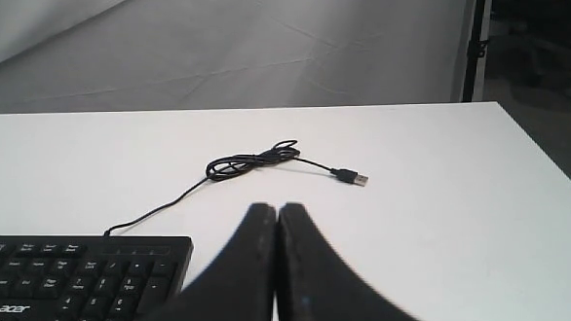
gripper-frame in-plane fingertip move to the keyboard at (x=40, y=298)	left 16.6cm, then down 16.5cm
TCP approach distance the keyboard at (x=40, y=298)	18.8cm
